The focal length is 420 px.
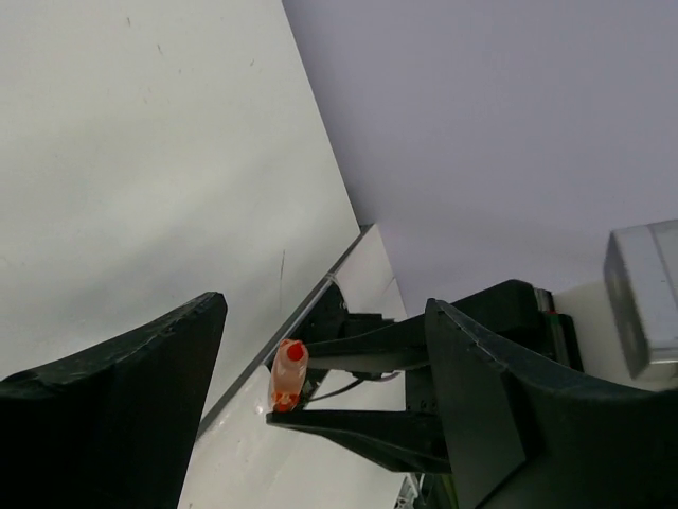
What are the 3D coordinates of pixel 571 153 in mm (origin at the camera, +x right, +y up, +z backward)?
(344, 155, -611)

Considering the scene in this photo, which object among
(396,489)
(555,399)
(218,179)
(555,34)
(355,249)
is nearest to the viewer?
(555,399)

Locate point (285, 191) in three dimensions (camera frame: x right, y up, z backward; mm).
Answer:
(-79, 98, -614)

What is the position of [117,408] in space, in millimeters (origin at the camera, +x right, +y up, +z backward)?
(-43, -29, -80)

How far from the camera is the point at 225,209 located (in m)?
0.51

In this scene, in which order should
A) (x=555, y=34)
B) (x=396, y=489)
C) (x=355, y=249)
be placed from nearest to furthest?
(x=555, y=34), (x=355, y=249), (x=396, y=489)

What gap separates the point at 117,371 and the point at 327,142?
67.6 cm

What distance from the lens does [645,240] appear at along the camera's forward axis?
0.403 feet

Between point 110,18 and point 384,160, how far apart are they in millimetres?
466

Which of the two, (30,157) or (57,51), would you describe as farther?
(57,51)

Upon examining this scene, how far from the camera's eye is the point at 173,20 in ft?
1.52

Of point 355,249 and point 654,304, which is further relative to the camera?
point 355,249

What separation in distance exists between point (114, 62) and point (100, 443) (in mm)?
437

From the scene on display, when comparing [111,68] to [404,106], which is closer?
[111,68]

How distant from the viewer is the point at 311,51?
69.8 centimetres

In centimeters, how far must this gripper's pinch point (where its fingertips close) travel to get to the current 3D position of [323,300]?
51.0

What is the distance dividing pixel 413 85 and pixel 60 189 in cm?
51.7

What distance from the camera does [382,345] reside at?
0.19 m

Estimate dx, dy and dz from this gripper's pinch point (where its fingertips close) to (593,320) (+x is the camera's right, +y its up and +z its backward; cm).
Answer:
(10.8, -0.8, -1.5)

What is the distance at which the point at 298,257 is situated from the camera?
628 mm

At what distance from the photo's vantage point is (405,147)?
2.361ft

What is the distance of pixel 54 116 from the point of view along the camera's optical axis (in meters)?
0.35

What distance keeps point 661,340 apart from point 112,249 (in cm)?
41.1

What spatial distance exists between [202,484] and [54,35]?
46.2cm

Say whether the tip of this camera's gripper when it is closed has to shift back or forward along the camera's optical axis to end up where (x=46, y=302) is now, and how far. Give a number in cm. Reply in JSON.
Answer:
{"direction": "forward", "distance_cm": 19.1}

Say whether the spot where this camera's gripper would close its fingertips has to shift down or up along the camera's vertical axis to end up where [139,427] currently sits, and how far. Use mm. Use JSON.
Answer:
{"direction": "down", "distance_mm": 20}

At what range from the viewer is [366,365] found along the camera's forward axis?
0.21 meters
